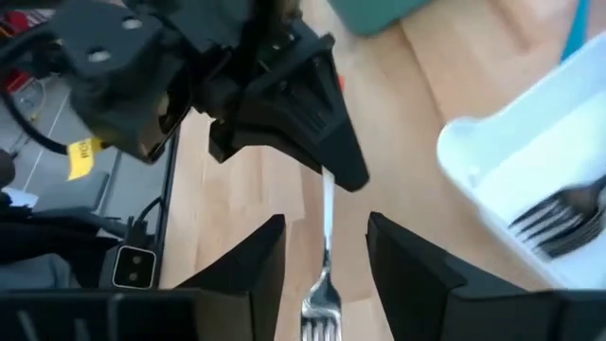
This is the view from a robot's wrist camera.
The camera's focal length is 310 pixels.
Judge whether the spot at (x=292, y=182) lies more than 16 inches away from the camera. No
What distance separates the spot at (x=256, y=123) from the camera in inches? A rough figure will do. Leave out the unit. 6
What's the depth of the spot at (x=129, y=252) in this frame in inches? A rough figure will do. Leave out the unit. 13
